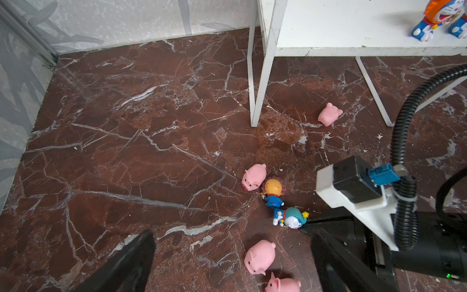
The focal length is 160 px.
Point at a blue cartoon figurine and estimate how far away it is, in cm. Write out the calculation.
Position in the image: (291, 218)
Edges: (274, 214), (306, 220)
Size in the image = √((306 − 274)² + (220 − 214)²) = 33 px
Physical size ≈ 4.6 cm
Distance from the camera = focal length × physical size / size in the image = 160 × 4.6 / 33 = 22.3 cm
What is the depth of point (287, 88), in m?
0.39
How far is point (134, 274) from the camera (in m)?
0.08
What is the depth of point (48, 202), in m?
0.28
